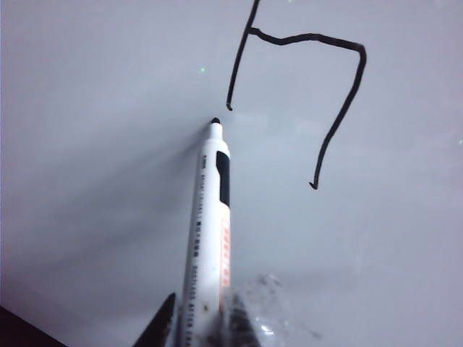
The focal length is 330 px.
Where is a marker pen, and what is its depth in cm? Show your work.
Pixel: (207, 253)
Edge pixels: (189, 231), (229, 235)
Span in pixels = sqrt((229 - 189)^2 + (235 - 231)^2) = 40 px
Physical span: about 1.4 cm
Distance = focal length * physical span / span in pixels = 330 * 1.4 / 40 = 11.5 cm
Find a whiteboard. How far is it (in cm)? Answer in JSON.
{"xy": [114, 86], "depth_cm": 19.4}
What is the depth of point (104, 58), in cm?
18.9
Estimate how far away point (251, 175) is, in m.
0.181
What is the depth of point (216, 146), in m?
0.143
